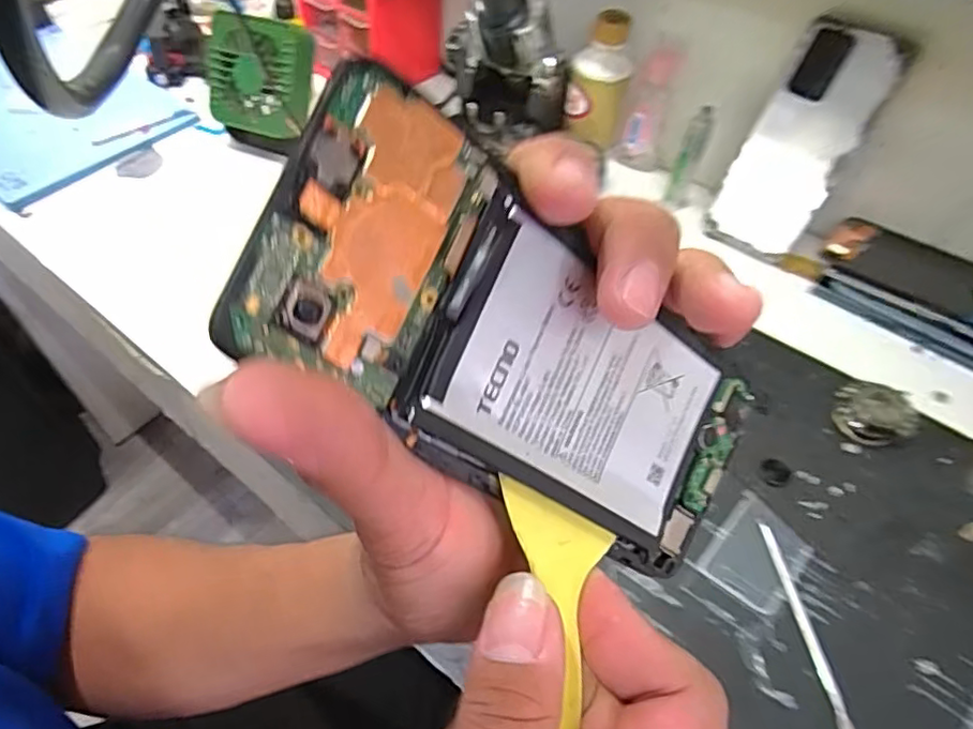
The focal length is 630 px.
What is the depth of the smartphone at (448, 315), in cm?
16.2
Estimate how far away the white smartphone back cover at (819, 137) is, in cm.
49.0
